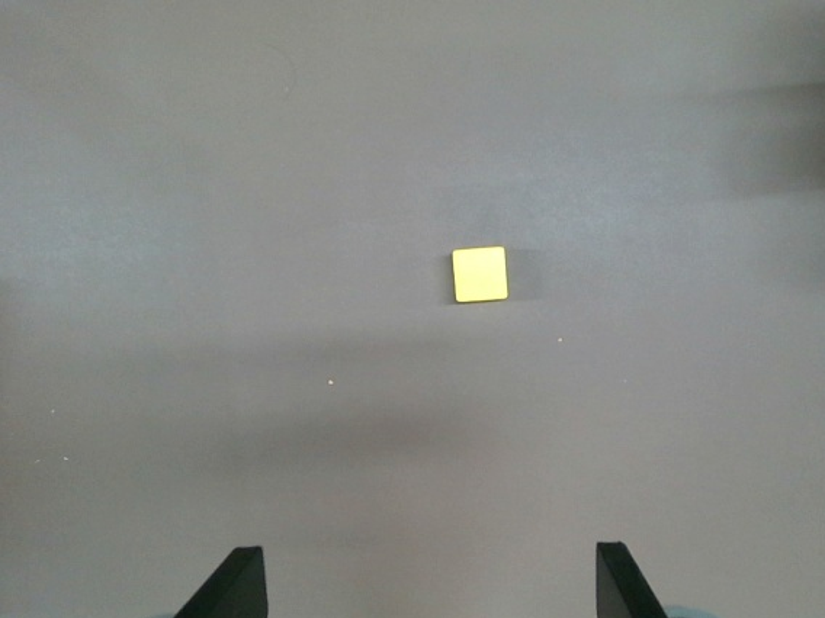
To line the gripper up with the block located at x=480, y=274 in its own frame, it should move 2.5 cm right and 8.8 cm up.
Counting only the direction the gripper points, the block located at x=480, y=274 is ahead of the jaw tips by 38.4 cm.
